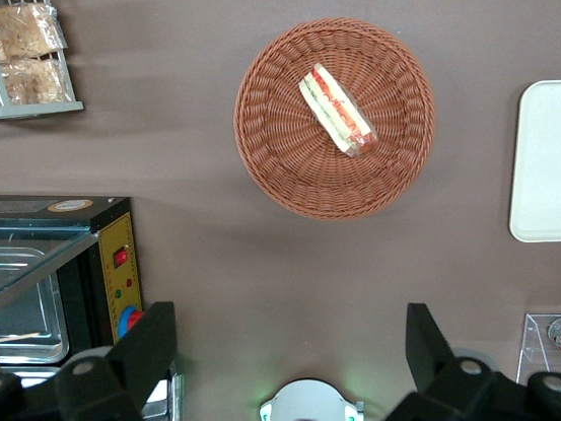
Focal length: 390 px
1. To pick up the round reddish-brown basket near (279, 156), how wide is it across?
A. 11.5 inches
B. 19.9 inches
A. 11.5 inches
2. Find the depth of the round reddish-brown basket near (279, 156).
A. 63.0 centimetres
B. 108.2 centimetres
A. 63.0 centimetres
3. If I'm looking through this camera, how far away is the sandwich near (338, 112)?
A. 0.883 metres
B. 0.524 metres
B. 0.524 metres
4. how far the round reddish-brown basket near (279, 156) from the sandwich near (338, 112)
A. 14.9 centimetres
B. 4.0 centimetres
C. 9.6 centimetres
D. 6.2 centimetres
A. 14.9 centimetres
